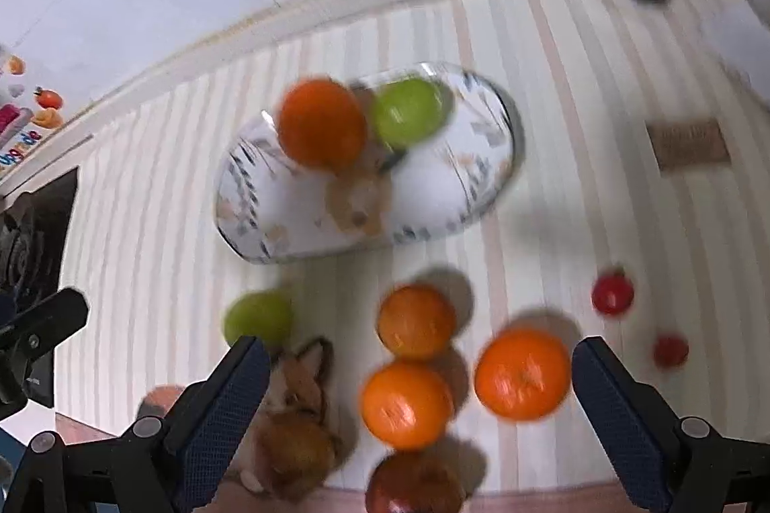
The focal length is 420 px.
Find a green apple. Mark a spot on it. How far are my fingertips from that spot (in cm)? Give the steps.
Where the fingertips would meet: at (422, 341), depth ~ 12.9 cm
Green apple: at (408, 111), depth ~ 30.5 cm
Forward = object depth - fingertip depth = 30.5 - 12.9 = 17.6 cm
Right of the fingertips ~ -0.9 cm
Down from the fingertips ~ -12.4 cm
Total distance = sqrt(forward**2 + right**2 + down**2) = sqrt(17.6**2 + (-0.9)**2 + (-12.4)**2) = 21.5 cm
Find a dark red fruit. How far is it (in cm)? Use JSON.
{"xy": [415, 497], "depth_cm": 21.1}
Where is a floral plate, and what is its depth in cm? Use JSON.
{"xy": [462, 201], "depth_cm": 31.2}
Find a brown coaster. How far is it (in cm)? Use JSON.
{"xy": [687, 144], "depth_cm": 28.9}
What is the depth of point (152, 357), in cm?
35.9
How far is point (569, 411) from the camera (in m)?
0.254
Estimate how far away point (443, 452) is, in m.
0.267
